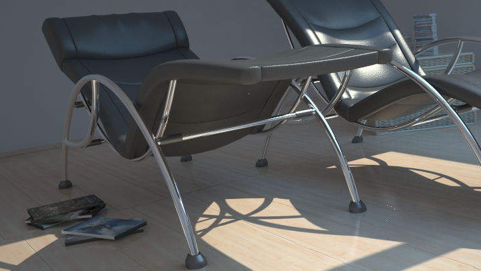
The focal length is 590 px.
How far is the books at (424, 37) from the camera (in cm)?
430.0
